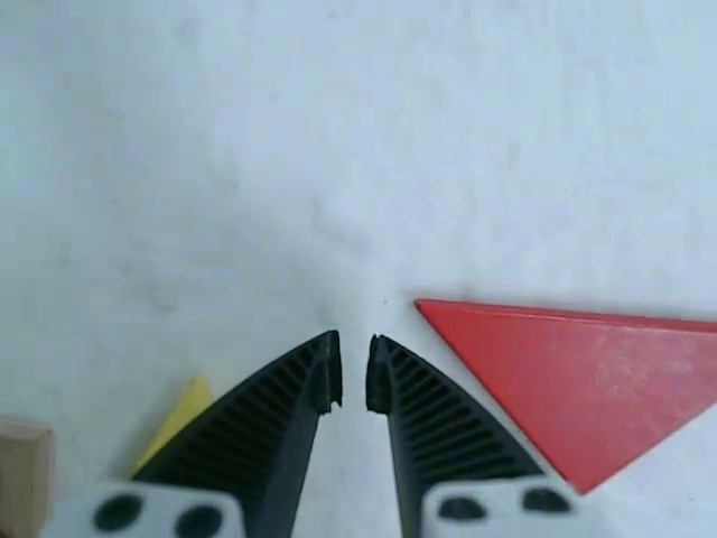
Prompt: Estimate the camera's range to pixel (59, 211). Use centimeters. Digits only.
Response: 13.4

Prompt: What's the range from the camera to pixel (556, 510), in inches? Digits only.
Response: 2.9

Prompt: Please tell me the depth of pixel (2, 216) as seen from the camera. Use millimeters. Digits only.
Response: 135

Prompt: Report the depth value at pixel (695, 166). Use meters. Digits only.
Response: 0.124

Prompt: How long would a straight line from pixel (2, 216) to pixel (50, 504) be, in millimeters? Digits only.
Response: 88

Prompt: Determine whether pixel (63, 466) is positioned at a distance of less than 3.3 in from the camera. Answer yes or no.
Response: no

